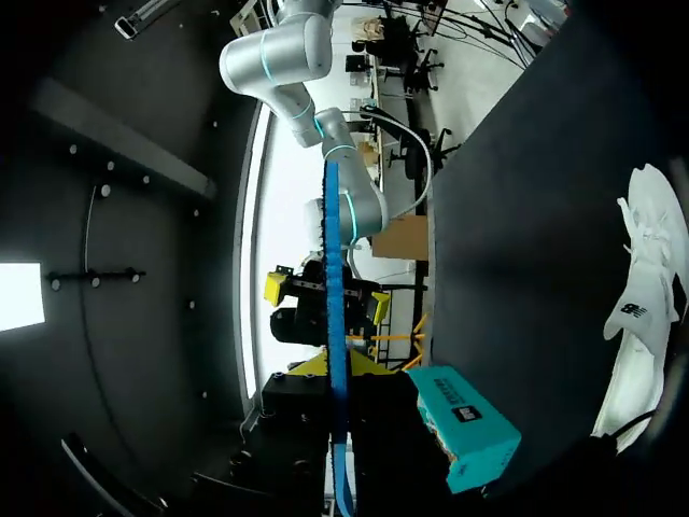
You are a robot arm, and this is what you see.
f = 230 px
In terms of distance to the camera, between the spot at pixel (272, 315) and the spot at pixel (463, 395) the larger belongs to the spot at pixel (272, 315).
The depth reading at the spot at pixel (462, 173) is 2 feet.
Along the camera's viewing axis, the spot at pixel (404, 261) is 10 feet out.
